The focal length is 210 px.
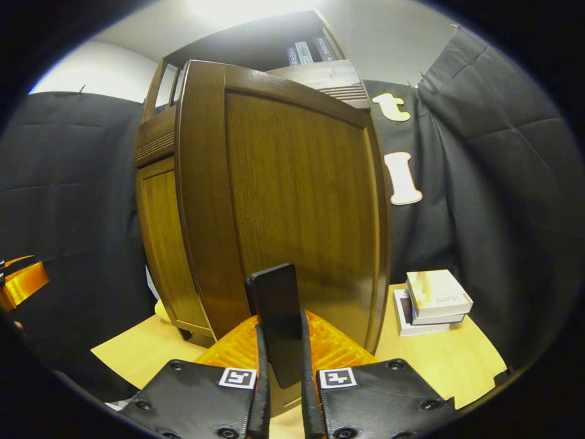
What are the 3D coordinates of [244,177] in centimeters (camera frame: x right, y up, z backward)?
(-3.8, 3.9, -15.9)

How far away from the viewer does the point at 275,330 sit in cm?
12.2

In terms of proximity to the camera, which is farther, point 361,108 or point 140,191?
point 140,191

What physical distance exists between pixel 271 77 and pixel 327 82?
7.54 inches

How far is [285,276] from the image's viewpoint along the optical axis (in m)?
0.13

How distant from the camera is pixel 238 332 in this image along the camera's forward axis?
105 mm

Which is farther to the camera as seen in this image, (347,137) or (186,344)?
(186,344)

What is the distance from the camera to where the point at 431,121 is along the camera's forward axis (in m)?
0.91

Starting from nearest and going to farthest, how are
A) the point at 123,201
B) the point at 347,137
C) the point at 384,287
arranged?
1. the point at 347,137
2. the point at 384,287
3. the point at 123,201

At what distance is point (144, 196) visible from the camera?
40.3 centimetres

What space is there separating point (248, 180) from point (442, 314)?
0.61 meters

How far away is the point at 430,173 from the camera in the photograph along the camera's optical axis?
94.2 centimetres

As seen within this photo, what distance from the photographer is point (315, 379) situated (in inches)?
2.43

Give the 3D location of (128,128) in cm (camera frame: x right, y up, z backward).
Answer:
(-108.9, 71.6, -91.4)

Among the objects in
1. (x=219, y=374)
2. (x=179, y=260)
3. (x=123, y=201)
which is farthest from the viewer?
(x=123, y=201)

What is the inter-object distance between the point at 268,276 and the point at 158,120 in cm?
52.3

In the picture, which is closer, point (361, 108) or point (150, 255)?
point (361, 108)

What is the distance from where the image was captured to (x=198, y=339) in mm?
499

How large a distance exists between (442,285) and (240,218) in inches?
27.42

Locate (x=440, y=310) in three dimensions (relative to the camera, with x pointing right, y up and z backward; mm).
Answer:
(415, -279, -403)

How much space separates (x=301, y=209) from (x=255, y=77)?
15.8cm

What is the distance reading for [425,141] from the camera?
3.138ft

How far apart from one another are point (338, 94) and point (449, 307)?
0.63m
